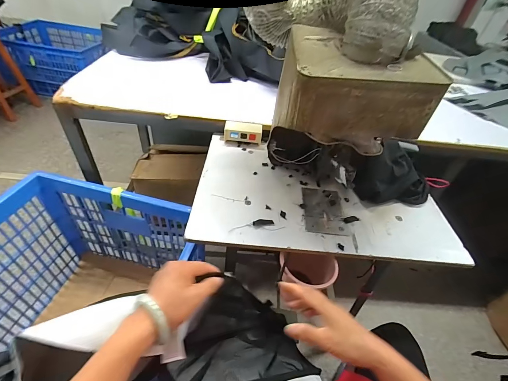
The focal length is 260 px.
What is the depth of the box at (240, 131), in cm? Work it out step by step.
Endpoints: (223, 130), (262, 134)
Real size: about 11.5 cm
Size in pixels = sqrt((262 - 223)^2 + (134 - 130)^2) = 39 px
Depth = focal length * real size / size in pixels = 260 * 11.5 / 39 = 76.7 cm
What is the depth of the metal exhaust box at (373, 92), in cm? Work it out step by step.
Endpoints: (283, 62), (439, 104)
Real size: about 30.9 cm
Size in pixels = sqrt((439 - 283)^2 + (104 - 62)^2) = 162 px
Depth = focal length * real size / size in pixels = 260 * 30.9 / 162 = 49.6 cm
